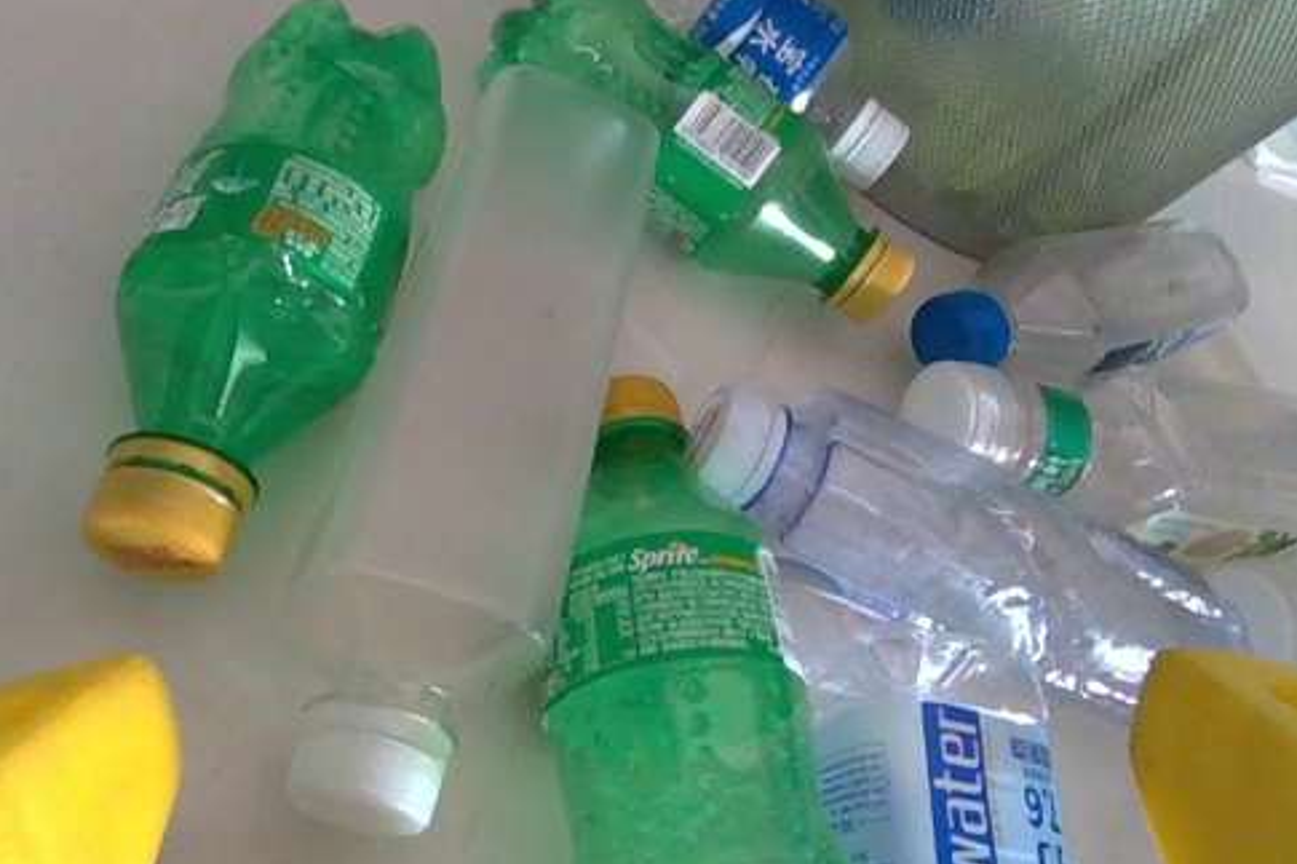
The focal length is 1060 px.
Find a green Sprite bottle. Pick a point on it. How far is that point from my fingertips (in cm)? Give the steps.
Where the fingertips would meet: pixel (653, 708), depth ~ 9.4 cm
Green Sprite bottle: pixel (677, 720), depth ~ 22.0 cm
Ahead = object depth - fingertip depth = 22.0 - 9.4 = 12.6 cm
Right of the fingertips ~ 0.7 cm
Down from the fingertips ~ 5.0 cm
Distance = sqrt(ahead**2 + right**2 + down**2) = sqrt(12.6**2 + 0.7**2 + 5.0**2) = 13.6 cm
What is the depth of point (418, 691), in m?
0.212
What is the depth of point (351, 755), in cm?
20.1
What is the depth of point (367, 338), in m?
0.248
